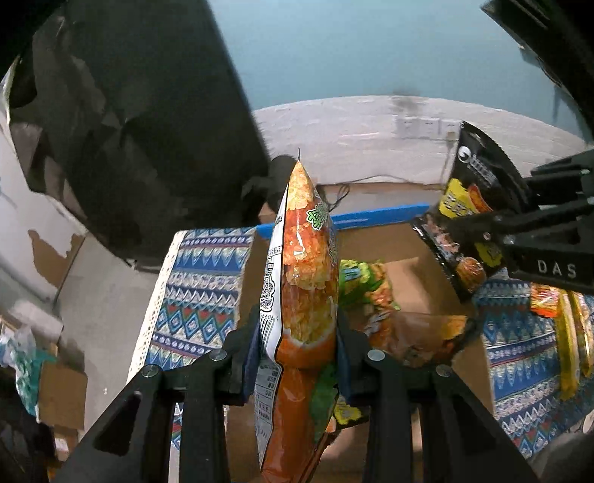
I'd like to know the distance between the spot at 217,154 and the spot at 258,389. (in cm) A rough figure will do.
61 cm
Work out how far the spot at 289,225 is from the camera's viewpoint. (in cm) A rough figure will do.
10 cm
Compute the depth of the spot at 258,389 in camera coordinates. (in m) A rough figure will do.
0.09 m
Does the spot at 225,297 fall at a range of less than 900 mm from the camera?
yes
